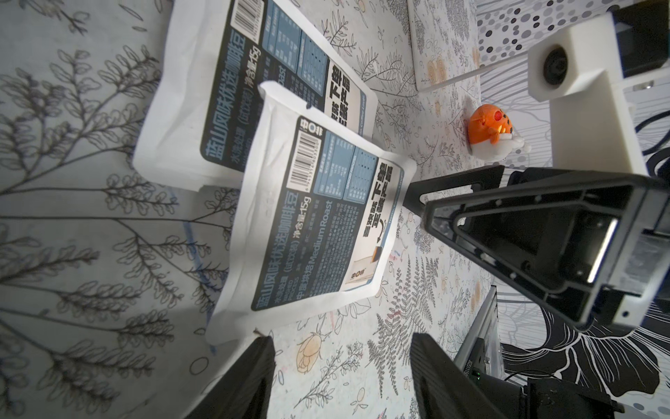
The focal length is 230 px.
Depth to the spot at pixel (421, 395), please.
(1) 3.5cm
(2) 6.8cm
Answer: 2
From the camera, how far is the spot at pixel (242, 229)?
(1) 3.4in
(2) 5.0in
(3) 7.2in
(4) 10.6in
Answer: 1
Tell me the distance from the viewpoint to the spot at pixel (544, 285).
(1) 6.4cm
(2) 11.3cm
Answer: 2
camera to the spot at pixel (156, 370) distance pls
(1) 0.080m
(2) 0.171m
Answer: 1
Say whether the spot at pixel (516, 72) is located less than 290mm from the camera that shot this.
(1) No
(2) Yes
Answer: 1
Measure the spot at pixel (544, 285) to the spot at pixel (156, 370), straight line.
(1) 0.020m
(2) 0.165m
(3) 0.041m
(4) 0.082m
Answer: 2
